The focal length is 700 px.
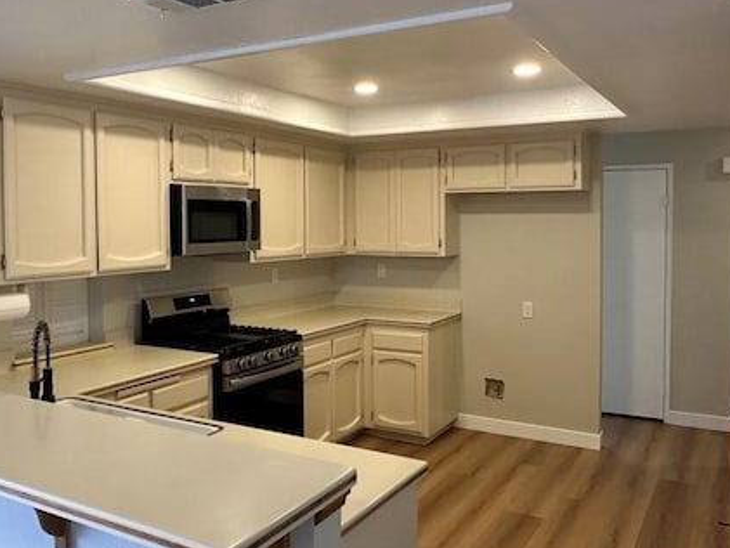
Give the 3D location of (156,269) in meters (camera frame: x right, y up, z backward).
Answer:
(-1.06, 0.02, -3.50)

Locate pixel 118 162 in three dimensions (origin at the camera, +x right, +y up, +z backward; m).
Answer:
(-1.18, 0.53, -3.24)

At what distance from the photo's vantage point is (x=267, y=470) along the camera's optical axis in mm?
1530

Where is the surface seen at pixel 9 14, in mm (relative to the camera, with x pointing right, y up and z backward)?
(-983, 717, -1820)

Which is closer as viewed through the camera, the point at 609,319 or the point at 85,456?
the point at 85,456

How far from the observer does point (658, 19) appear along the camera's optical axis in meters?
2.08

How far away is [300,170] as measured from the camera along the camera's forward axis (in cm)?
477

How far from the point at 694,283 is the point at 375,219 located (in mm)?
2396

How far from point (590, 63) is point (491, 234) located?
2749mm

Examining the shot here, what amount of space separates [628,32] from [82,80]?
6.52 feet

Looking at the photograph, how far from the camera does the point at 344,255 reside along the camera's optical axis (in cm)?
566

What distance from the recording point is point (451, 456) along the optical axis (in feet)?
16.0

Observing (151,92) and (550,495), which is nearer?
(151,92)

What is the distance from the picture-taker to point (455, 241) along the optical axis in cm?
538

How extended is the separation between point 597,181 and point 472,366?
163cm

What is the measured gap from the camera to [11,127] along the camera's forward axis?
2712mm

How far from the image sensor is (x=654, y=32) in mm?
2212

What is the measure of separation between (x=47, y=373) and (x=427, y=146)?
3389 mm

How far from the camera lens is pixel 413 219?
5.25 metres

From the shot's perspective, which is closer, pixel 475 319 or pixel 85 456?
pixel 85 456

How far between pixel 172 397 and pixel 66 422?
1.43 metres

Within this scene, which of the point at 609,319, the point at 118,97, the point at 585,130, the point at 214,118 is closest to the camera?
the point at 118,97

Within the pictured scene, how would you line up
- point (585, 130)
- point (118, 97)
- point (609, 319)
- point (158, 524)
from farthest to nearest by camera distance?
1. point (609, 319)
2. point (585, 130)
3. point (118, 97)
4. point (158, 524)
